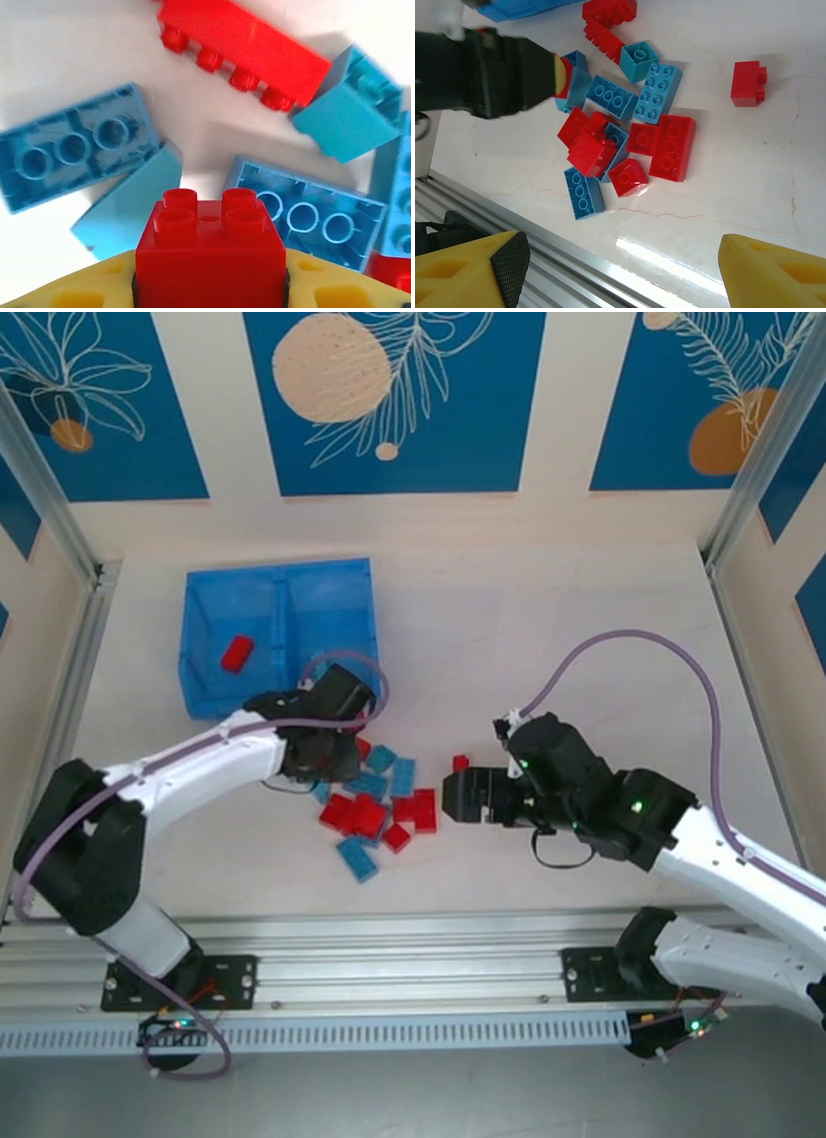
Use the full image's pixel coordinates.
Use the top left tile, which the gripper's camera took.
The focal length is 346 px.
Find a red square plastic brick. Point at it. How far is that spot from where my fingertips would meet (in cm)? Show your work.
Where the fingertips would meet: pixel (212, 269), depth ≈ 9.4 cm
Red square plastic brick: pixel (210, 268), depth ≈ 6.9 cm
Ahead = object depth - fingertip depth = 6.9 - 9.4 = -2.5 cm
Right of the fingertips ≈ -0.1 cm
Down from the fingertips ≈ -0.9 cm
Straight-line distance = √(ahead² + right² + down²) = √((-2.5)² + (-0.1)² + (-0.9)²) = 2.7 cm
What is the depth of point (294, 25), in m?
0.155
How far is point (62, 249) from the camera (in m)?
0.160
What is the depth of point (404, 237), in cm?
14.3
